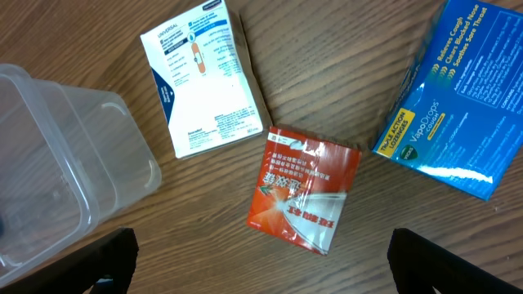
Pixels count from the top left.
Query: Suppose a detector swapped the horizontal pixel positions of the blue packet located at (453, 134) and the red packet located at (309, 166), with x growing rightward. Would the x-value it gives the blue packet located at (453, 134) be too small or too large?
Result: Too small
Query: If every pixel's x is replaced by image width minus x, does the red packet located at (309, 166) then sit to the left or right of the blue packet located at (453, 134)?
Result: Right
